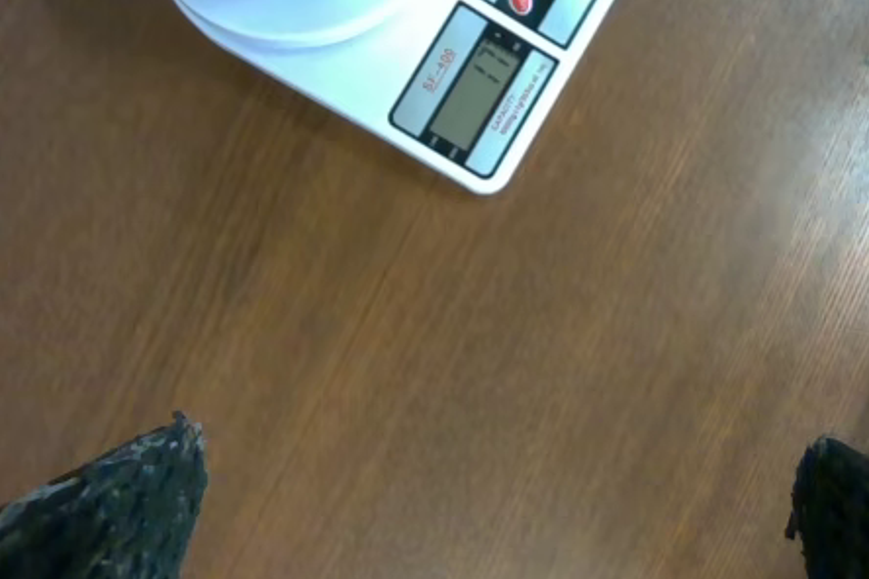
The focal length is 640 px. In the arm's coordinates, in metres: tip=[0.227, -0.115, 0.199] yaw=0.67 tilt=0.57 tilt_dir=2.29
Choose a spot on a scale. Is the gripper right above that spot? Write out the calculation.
Scale: pixel (423, 24)
Spot straight below the gripper: (521, 364)
Offset right in the picture ≈ -0.047 m
Offset up in the picture ≈ 0.158 m
Picture right, in the arm's axes = (cos(yaw), sin(yaw)) = (cos(0.67), sin(0.67)) = (0.784, 0.621)
Picture up, in the arm's axes = (-sin(yaw), cos(yaw)) = (-0.621, 0.784)
Move = offset right × picture right + offset up × picture up = -0.047 × (0.784, 0.621) + 0.158 × (-0.621, 0.784) = (-0.135, 0.095) m
Goal = tip + move = (0.227, -0.115) + (-0.135, 0.095) = (0.092, -0.020) m
Length of the move = √((-0.135)² + 0.095²) = 0.165 m
Lined up (within 0.02 m)? 0.165 ≥ 0.02, so no
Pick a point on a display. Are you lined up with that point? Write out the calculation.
Display: pixel (472, 102)
Spot straight below the gripper: (521, 364)
Offset right in the picture ≈ -0.025 m
Offset up in the picture ≈ 0.122 m
Picture right, in the arm's axes = (cos(yaw), sin(yaw)) = (cos(0.67), sin(0.67)) = (0.784, 0.621)
Picture up, in the arm's axes = (-sin(yaw), cos(yaw)) = (-0.621, 0.784)
Move = offset right × picture right + offset up × picture up = -0.025 × (0.784, 0.621) + 0.122 × (-0.621, 0.784) = (-0.095, 0.080) m
Goal = tip + move = (0.227, -0.115) + (-0.095, 0.080) = (0.132, -0.035) m
Length of the move = √((-0.095)² + 0.080²) = 0.124 m
Lined up (within 0.02 m)? 0.124 ≥ 0.02, so no
